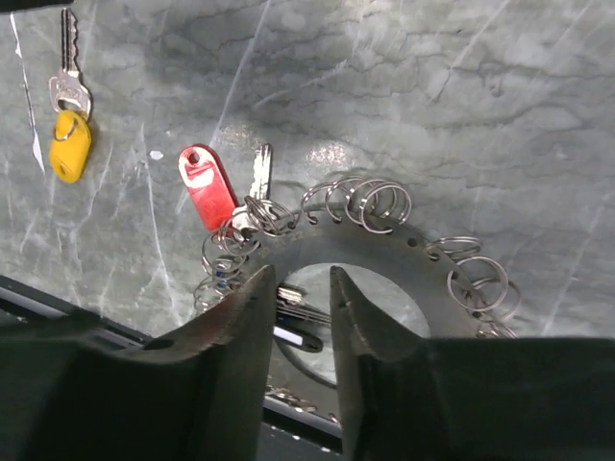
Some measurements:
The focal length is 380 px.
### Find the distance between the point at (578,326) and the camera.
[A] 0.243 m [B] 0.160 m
[B] 0.160 m

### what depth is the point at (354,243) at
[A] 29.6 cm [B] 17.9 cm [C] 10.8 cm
[B] 17.9 cm

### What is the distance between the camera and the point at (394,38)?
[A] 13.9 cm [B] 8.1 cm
[A] 13.9 cm

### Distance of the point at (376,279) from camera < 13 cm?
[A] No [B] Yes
[A] No

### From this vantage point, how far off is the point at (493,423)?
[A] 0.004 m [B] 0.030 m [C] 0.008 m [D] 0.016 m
[B] 0.030 m

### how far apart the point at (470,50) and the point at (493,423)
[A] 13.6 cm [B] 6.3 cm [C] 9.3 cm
[A] 13.6 cm

